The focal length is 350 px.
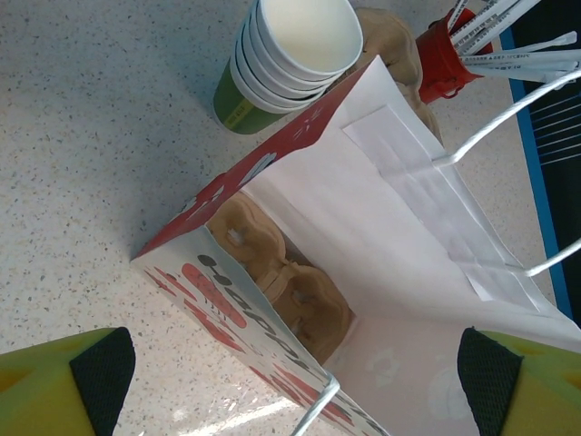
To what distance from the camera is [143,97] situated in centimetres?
36.6

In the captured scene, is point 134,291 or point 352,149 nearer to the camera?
point 352,149

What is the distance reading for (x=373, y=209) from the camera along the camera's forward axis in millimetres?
243

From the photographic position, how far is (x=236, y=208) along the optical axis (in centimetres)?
34.9

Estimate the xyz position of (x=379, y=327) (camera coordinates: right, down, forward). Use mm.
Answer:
(88, 108, 348)

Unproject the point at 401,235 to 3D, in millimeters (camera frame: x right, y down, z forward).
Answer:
(77, 13, 245)

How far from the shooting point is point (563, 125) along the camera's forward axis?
692 mm

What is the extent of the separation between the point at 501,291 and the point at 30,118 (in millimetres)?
403

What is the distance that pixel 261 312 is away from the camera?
0.416 ft

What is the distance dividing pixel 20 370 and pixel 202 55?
0.40m

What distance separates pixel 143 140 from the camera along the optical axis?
35.9 cm

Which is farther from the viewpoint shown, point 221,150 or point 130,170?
point 221,150

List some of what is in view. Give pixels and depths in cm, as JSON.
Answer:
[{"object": "brown cup carrier", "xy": [281, 282], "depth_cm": 34.2}]

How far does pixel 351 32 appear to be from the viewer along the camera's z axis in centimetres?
28.3

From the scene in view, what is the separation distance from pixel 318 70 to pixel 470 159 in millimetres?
458

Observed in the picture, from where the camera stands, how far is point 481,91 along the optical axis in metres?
0.66

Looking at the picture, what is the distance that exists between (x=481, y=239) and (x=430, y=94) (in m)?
0.37

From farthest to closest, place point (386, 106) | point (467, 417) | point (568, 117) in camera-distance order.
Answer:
point (568, 117)
point (467, 417)
point (386, 106)
